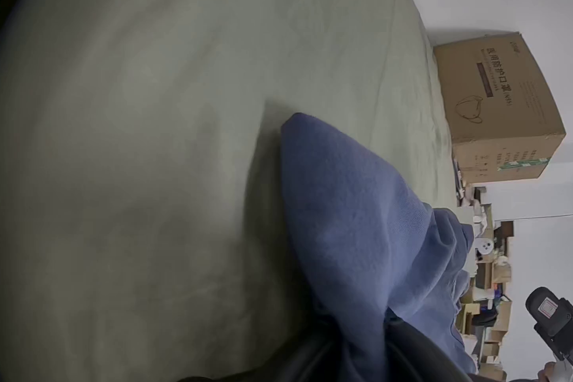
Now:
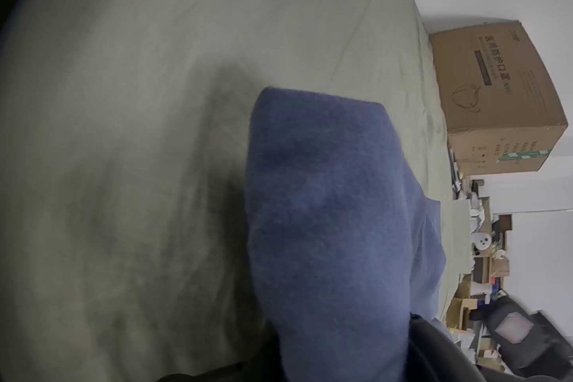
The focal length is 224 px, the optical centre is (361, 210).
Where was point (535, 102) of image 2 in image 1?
[534, 113]
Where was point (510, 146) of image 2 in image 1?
[511, 155]
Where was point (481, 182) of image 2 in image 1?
[483, 189]
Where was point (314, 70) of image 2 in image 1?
[364, 104]
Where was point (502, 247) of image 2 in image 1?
[504, 253]
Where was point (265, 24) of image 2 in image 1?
[333, 68]
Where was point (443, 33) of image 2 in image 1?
[447, 46]
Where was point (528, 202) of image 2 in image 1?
[529, 208]
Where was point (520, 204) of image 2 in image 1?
[522, 211]
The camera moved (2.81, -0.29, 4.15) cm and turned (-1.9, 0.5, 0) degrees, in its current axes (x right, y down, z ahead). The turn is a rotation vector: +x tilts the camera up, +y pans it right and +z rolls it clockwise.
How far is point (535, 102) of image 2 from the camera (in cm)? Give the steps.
In image 1: (534, 113)
Lens distortion: too large to triangulate
Estimated depth ≈ 61.1 cm
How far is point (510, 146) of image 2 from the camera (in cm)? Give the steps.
In image 1: (511, 155)
Lens distortion: too large to triangulate
Estimated depth ≈ 78.4 cm
